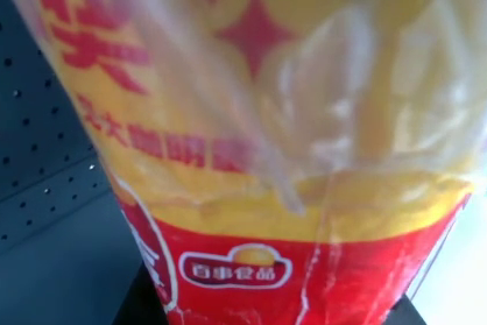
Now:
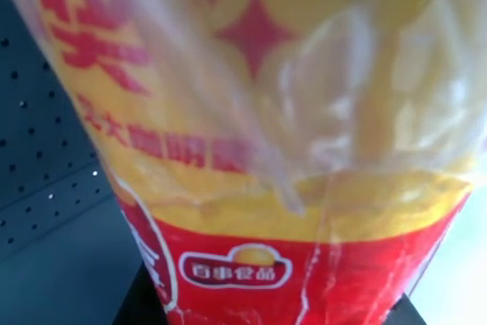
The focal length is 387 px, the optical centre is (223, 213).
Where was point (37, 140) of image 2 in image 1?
[32, 131]
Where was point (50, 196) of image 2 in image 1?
[46, 190]
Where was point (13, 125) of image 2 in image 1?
[6, 115]
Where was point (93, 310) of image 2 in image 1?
[91, 309]
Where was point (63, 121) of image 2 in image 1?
[59, 112]
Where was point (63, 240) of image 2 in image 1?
[58, 236]
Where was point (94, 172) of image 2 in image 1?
[91, 166]
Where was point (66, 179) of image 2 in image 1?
[62, 173]
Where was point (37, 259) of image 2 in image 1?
[32, 255]
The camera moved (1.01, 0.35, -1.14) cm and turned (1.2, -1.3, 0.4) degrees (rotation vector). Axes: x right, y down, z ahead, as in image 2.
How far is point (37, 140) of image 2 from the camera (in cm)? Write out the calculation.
Same point in image 1: (32, 131)
Lens distortion: small
With the camera's turn undone = (32, 131) rotated by (-1.2, 1.3, -0.4) degrees = (43, 142)
Shift in x = 43 - 37 = 6 px, too small to triangulate
Estimated depth ≈ 32.3 cm
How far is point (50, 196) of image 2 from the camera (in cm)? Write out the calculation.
Same point in image 1: (46, 190)
Lens distortion: small
With the camera's turn undone = (46, 190) rotated by (-1.2, 1.3, -0.4) degrees = (57, 200)
Shift in x = 57 - 50 = 7 px, too small to triangulate
Estimated depth ≈ 36.3 cm
